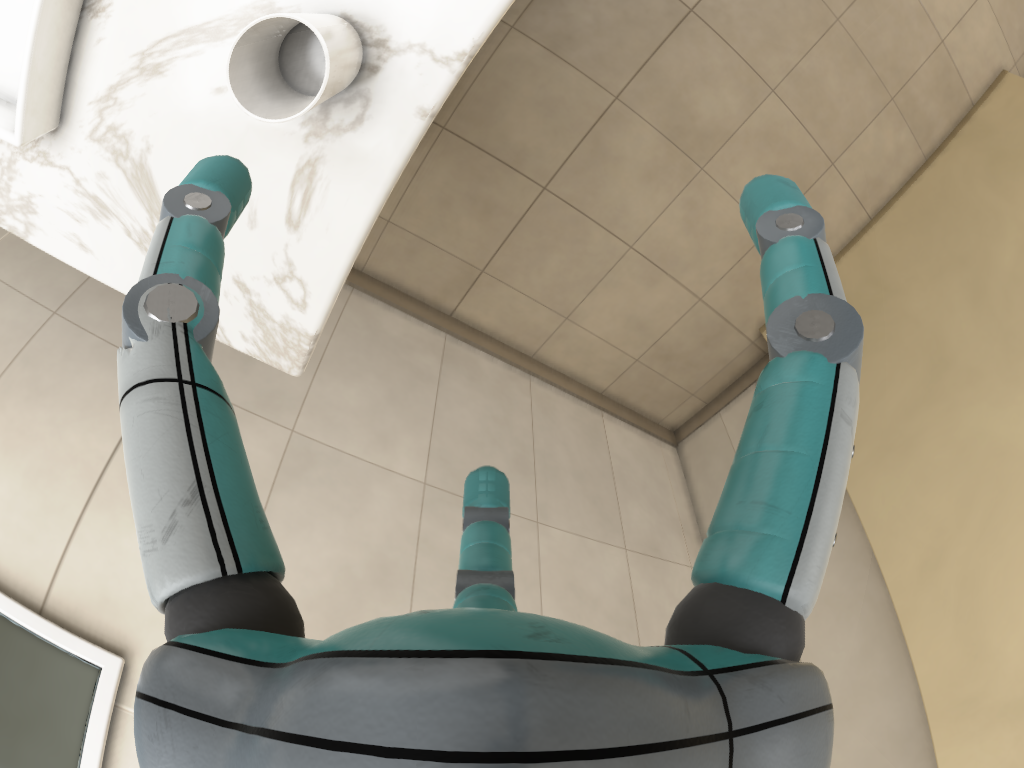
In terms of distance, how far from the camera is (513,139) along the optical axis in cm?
106.0

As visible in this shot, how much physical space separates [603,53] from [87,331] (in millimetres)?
1272

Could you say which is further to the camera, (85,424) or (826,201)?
(826,201)

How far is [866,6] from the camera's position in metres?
0.71

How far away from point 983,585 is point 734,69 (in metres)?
1.30

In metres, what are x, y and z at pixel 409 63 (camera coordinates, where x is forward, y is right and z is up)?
(0.281, -0.073, 0.228)

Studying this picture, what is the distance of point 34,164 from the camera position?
0.903 feet

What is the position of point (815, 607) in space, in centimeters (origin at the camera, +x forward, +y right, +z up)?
(100.9, 82.1, -60.5)

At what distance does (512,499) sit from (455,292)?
62.1 centimetres

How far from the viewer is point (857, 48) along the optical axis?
800 mm

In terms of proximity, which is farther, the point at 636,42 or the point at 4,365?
the point at 636,42

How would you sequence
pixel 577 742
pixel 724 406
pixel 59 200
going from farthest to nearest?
pixel 724 406
pixel 59 200
pixel 577 742

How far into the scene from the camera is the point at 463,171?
1.12 m

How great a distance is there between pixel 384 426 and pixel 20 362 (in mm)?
809

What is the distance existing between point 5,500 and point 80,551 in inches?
6.55

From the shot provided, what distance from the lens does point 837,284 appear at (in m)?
0.07

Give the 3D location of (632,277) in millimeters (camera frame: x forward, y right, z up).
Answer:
(1334, 351, 310)

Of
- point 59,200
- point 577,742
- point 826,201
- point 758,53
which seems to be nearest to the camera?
point 577,742

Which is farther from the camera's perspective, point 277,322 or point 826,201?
point 826,201

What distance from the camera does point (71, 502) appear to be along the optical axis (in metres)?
0.51

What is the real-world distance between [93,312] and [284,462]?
543 mm

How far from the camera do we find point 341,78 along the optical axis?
247mm

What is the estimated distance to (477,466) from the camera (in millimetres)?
1119
